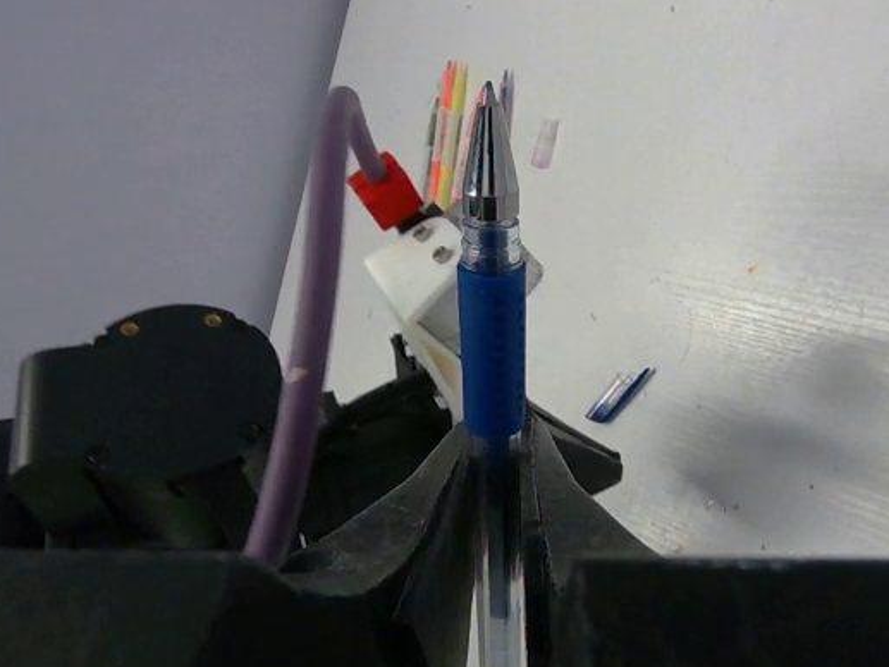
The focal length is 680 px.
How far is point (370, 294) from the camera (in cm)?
63.3
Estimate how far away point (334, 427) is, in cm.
25.6
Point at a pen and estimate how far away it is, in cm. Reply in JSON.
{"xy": [489, 270], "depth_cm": 10.3}
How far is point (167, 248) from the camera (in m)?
0.729
